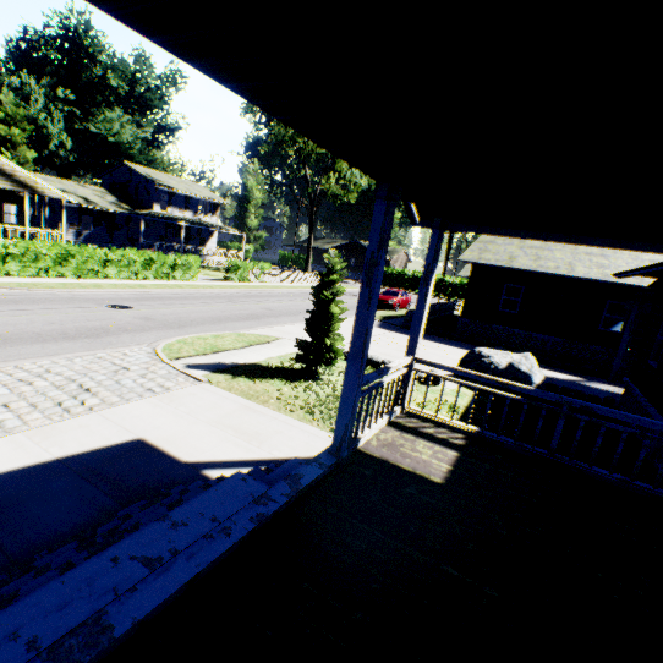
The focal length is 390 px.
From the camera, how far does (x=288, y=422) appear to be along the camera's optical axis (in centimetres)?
836

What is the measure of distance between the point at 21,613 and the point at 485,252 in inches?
1006

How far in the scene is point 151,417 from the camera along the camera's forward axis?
752cm

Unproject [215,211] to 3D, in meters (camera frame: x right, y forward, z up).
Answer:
(-15.51, 52.17, 15.99)

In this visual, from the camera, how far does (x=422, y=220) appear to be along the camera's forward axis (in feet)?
24.1

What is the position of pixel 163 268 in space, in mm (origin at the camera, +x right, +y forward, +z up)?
(-11541, 26477, 4259)

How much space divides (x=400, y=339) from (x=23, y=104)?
55071 millimetres

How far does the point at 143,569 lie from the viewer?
289cm

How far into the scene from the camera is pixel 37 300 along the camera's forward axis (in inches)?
605

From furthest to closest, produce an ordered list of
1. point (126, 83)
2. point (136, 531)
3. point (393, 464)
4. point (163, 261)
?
point (126, 83) > point (163, 261) > point (393, 464) > point (136, 531)

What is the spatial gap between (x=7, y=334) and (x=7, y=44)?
2485 inches

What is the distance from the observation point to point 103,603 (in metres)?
2.57

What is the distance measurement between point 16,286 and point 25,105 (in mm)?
44760

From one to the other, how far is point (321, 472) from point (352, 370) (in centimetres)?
130

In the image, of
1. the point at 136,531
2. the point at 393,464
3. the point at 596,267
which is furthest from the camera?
the point at 596,267

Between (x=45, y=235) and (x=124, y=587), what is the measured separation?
3507cm

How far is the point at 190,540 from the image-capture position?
326 cm

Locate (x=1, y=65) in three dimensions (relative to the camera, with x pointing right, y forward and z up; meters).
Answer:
(-47.12, 55.13, 37.87)

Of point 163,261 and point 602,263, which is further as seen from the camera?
point 163,261

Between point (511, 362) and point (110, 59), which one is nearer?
point (511, 362)

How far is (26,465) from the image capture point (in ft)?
18.0

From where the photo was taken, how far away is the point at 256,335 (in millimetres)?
15240

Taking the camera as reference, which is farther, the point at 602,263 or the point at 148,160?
the point at 148,160
